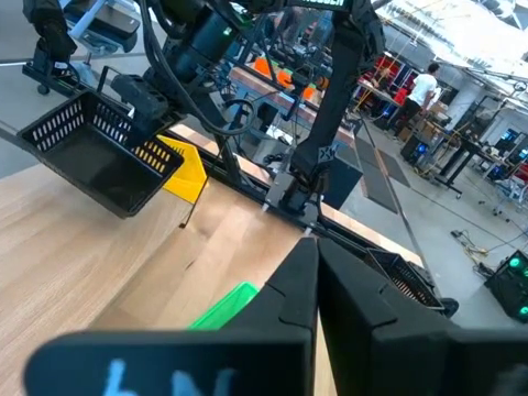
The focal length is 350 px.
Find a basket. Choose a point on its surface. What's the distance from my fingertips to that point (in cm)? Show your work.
Where the fingertips would meet: at (320, 256), depth ~ 10.9 cm
Basket: at (99, 149), depth ~ 47.7 cm
Forward = object depth - fingertip depth = 47.7 - 10.9 = 36.8 cm
Right of the fingertips ~ -26.5 cm
Down from the fingertips ~ -8.3 cm
Total distance = sqrt(forward**2 + right**2 + down**2) = sqrt(36.8**2 + (-26.5)**2 + (-8.3)**2) = 46.1 cm
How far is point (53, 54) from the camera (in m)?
0.730
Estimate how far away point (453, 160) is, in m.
5.004
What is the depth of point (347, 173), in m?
2.554
